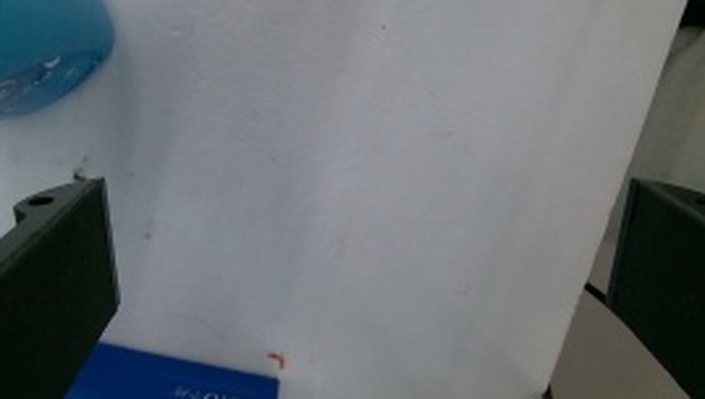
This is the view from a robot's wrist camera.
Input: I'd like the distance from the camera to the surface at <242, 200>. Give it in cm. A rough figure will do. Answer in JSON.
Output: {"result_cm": 27}
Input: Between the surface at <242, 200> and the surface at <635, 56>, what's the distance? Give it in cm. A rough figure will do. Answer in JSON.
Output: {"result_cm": 19}
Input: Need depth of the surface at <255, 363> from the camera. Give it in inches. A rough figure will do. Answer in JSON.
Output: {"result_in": 12}
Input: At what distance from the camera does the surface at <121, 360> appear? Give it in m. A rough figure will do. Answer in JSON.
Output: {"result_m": 0.28}
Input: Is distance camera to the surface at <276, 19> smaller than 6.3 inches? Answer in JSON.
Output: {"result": false}
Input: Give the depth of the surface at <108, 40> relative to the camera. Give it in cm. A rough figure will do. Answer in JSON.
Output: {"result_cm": 24}
